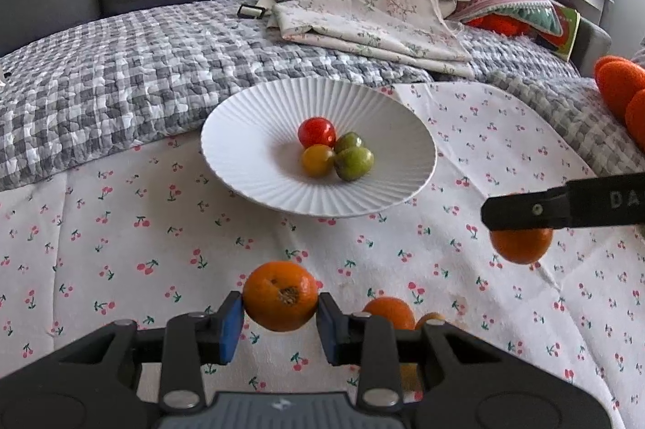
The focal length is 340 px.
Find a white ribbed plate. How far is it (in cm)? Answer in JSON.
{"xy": [251, 147], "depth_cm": 31.1}
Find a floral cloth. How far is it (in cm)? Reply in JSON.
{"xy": [394, 26], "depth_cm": 48.4}
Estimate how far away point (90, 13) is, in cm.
61.1
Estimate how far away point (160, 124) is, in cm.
33.7
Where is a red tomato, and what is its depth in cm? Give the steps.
Location: (316, 131)
Endpoints: (297, 133), (335, 131)
Size in the image = √((335 - 297)² + (133 - 131)²) = 38 px
Real size ≈ 3.6 cm
Distance = focal length × real size / size in the image = 340 × 3.6 / 38 = 32.2 cm
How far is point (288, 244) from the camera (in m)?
0.258
